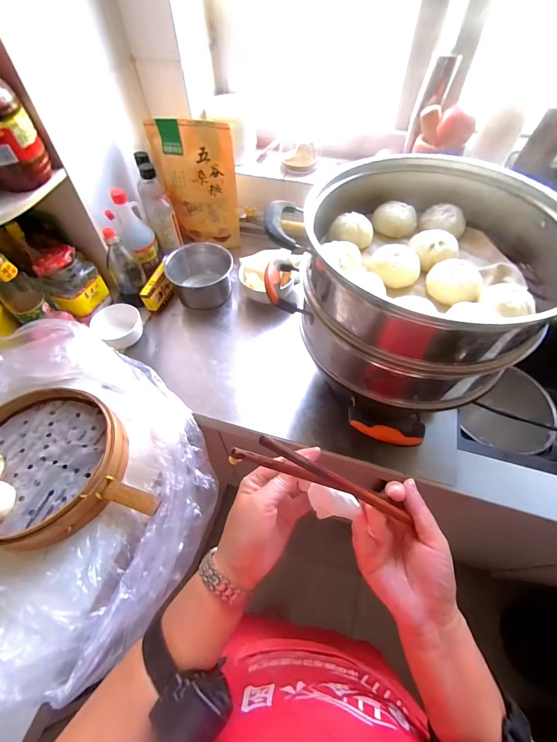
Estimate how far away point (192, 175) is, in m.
0.77
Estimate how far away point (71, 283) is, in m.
0.64
